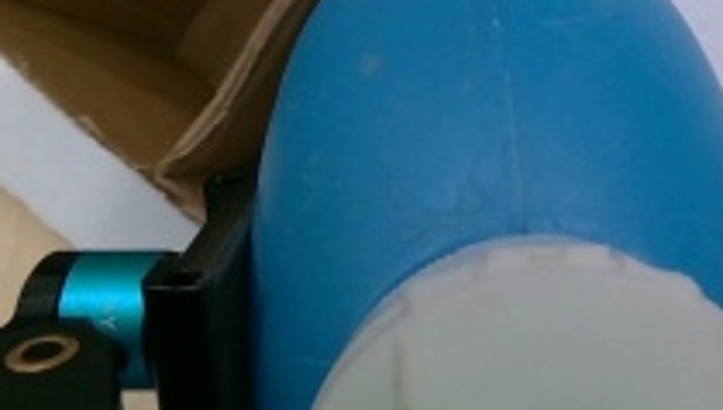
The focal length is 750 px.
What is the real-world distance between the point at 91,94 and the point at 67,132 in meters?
0.183

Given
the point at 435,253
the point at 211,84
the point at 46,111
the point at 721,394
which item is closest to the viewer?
the point at 721,394

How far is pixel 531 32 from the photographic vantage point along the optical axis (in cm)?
8.7

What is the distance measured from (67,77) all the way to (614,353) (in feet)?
0.737

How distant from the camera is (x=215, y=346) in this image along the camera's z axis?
84 mm

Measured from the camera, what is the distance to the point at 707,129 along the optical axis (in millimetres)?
88

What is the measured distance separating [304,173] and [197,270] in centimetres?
1.6

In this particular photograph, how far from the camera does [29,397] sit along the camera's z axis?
0.069 metres

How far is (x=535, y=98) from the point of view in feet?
0.269

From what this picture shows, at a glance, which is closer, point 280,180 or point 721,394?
point 721,394

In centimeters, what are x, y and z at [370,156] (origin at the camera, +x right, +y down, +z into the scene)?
(0.1, -0.5, 8.4)

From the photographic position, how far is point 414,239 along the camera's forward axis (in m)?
0.078

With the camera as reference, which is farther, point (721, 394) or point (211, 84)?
point (211, 84)

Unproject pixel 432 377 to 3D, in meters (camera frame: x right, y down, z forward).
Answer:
(0.006, 0.013, 0.057)

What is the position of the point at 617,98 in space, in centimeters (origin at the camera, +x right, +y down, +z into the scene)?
(3.0, -1.2, 8.4)

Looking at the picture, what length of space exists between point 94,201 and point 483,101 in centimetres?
36.3

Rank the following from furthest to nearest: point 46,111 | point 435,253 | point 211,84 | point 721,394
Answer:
1. point 46,111
2. point 211,84
3. point 435,253
4. point 721,394

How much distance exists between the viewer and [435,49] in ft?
0.286

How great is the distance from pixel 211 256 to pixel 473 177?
0.106 ft

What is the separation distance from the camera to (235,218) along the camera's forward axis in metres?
0.100

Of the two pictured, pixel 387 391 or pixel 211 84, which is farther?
pixel 211 84

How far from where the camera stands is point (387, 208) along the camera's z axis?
0.080 metres

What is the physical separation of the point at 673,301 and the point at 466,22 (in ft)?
0.142
